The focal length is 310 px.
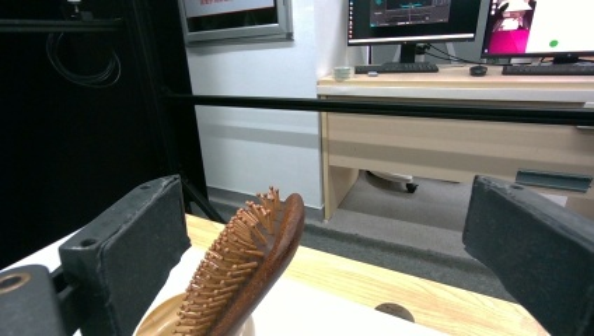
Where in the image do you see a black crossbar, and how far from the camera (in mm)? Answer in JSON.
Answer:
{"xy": [364, 107], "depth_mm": 1000}

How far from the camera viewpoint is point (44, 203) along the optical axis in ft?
3.939

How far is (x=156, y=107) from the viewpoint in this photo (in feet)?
4.592

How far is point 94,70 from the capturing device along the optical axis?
50.78 inches

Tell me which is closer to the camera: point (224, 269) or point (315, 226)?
point (224, 269)

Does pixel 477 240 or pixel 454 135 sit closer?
pixel 477 240

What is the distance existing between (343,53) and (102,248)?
65.60 inches

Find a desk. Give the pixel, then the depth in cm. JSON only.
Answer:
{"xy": [450, 143], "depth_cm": 122.6}

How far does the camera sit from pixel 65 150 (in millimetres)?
1236

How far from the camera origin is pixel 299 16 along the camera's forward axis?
4.141 feet

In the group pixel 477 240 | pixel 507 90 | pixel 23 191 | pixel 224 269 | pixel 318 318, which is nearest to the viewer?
pixel 477 240

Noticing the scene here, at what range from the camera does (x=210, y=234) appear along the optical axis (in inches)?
21.29

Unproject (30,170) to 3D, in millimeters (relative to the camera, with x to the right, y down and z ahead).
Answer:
(-1012, 9, 1148)

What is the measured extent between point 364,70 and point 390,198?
76.5 centimetres

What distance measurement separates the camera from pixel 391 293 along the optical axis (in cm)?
40.5

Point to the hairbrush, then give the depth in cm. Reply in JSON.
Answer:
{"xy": [248, 270], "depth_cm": 16.7}

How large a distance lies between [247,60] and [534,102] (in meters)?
1.151

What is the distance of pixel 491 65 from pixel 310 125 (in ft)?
2.883

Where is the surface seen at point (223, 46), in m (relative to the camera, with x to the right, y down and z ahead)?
(-0.353, -0.587, 1.472)

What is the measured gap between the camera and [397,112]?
957mm
